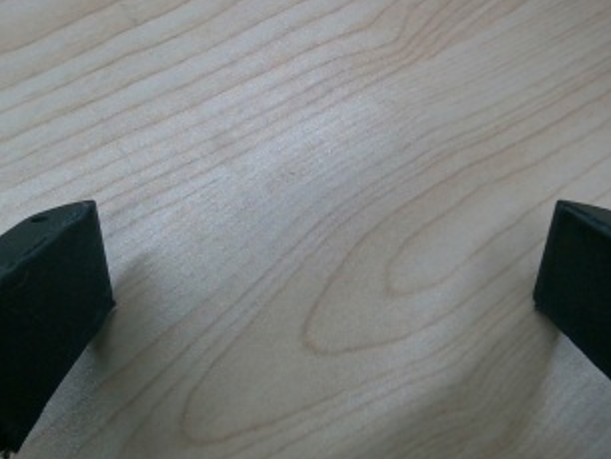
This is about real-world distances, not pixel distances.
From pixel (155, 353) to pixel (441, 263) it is 67 millimeters.
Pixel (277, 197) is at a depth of 106 millimeters.
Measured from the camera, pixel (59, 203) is 103 millimeters away.
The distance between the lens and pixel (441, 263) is 101 millimeters.
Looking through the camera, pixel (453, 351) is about 93 millimeters away.
